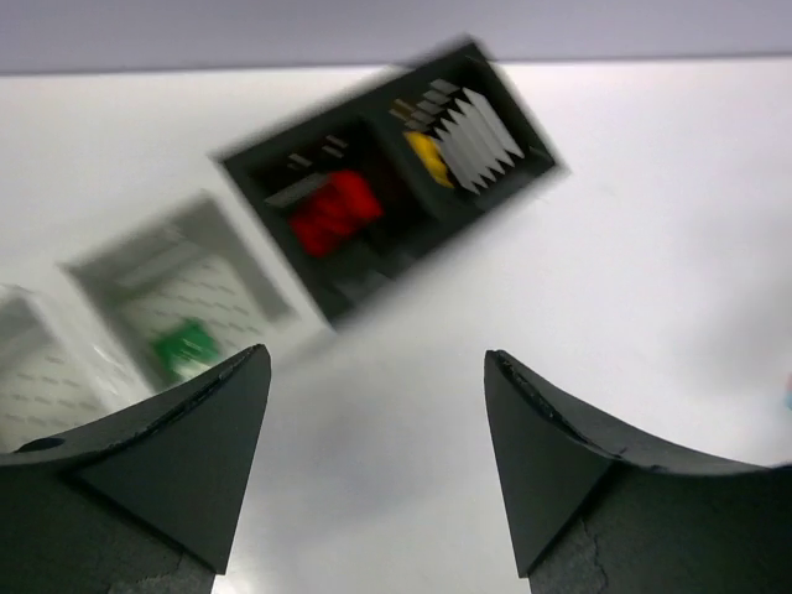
The white container located at (234, 279) and the red brick located at (332, 210): which one is farther from the gripper's fingertips? Return JSON. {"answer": "white container"}
Which lies at a greater distance from the gripper's fingertips, the green brick located at (186, 345) or the black container located at (371, 265)? Return JSON. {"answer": "green brick"}
